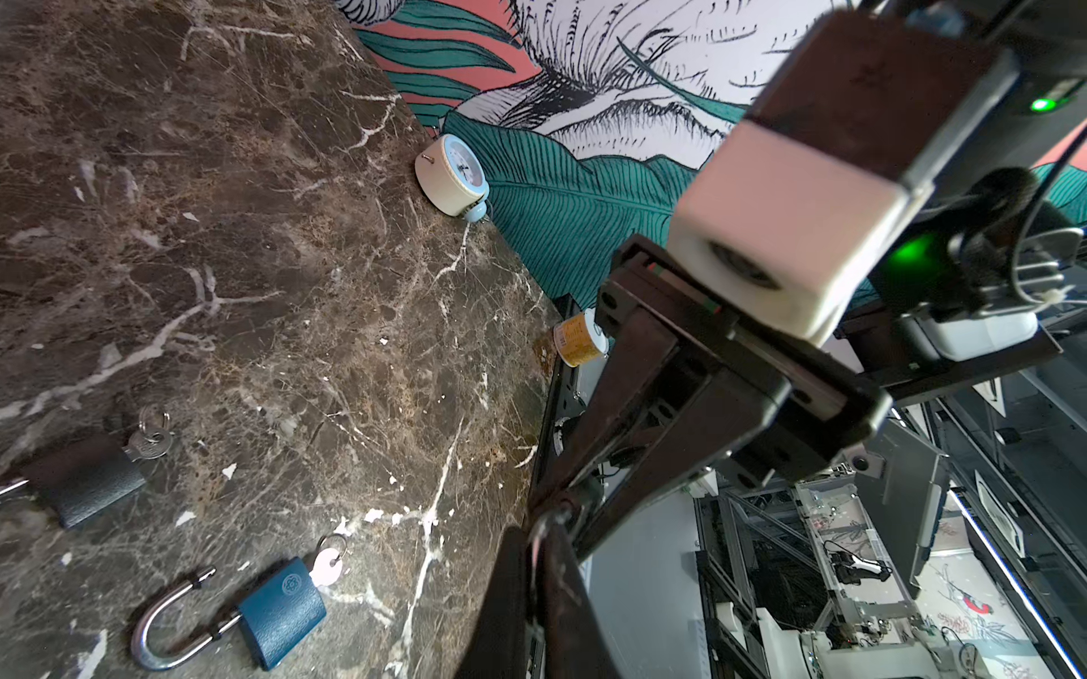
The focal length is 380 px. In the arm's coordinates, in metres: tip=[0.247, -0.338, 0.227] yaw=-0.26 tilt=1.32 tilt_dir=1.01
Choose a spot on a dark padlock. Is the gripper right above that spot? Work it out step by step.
Dark padlock: pixel (88, 475)
Spot straight below the gripper: (216, 619)
Error right in the image ≈ -0.077 m
Error up in the image ≈ 0.046 m
Image right, in the arm's axes = (cos(yaw), sin(yaw)) = (cos(-0.26), sin(-0.26)) = (0.966, -0.257)
Image up, in the arm's axes = (-sin(yaw), cos(yaw)) = (0.257, 0.966)
Move = error right * image right + error up * image up = -0.077 * (0.966, -0.257) + 0.046 * (0.257, 0.966) = (-0.063, 0.064) m
Goal = tip + move = (0.247, -0.338) + (-0.063, 0.064) = (0.184, -0.274) m
Distance to move = sqrt((-0.063)^2 + 0.064^2) = 0.090 m
Lined up (within 0.02 m)? 0.090 >= 0.02, so no
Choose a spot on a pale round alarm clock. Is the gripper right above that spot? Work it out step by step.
Pale round alarm clock: pixel (447, 166)
Spot straight below the gripper: (216, 619)
Error right in the image ≈ 0.034 m
Error up in the image ≈ 0.419 m
Image right, in the arm's axes = (cos(yaw), sin(yaw)) = (cos(-0.26), sin(-0.26)) = (0.966, -0.257)
Image up, in the arm's axes = (-sin(yaw), cos(yaw)) = (0.257, 0.966)
Move = error right * image right + error up * image up = 0.034 * (0.966, -0.257) + 0.419 * (0.257, 0.966) = (0.141, 0.396) m
Goal = tip + move = (0.247, -0.338) + (0.141, 0.396) = (0.388, 0.058) m
Distance to move = sqrt(0.141^2 + 0.396^2) = 0.420 m
Lined up (within 0.02 m)? 0.420 >= 0.02, so no
